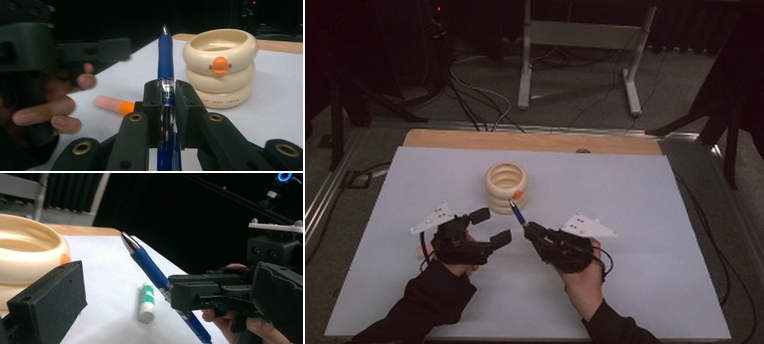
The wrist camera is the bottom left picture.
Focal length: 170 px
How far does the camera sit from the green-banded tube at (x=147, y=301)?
Roughly 30.4 centimetres from the viewpoint.
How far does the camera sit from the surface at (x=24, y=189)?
Roughly 142.8 centimetres from the viewpoint.
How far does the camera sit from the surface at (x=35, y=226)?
Roughly 21.4 centimetres from the viewpoint.
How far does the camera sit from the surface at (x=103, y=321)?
Roughly 25.4 centimetres from the viewpoint.
